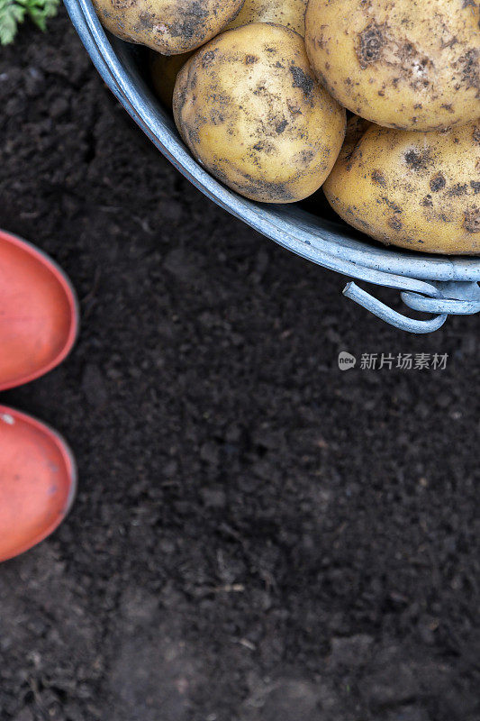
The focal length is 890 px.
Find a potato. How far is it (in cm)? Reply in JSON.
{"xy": [259, 114], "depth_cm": 42.7}
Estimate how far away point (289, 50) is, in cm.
43.2
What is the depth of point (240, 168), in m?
0.439
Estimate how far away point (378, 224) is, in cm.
46.1
